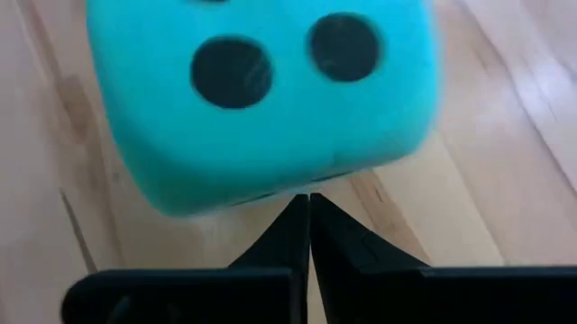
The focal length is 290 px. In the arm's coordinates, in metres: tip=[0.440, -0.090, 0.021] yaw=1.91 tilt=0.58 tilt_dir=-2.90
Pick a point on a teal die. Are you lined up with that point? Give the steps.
Teal die: at (269, 94)
Where the gripper would land: (305, 212)
Offset right in the image: about -0.017 m
Offset up in the image: about 0.020 m
Image right, in the arm's axes = (cos(yaw), sin(yaw)) = (cos(1.91), sin(1.91)) = (-0.333, 0.943)
Image up, in the arm's axes = (-sin(yaw), cos(yaw)) = (-0.943, -0.333)
Move = offset right * image right + offset up * image up = -0.017 * (-0.333, 0.943) + 0.020 * (-0.943, -0.333) = (-0.013, -0.023) m
New position = tip + move = (0.440, -0.090) + (-0.013, -0.023) = (0.427, -0.113) m
Distance to move = sqrt((-0.013)^2 + (-0.023)^2) = 0.026 m
Lined up (within 0.02 m)? 0.026 >= 0.02, so no
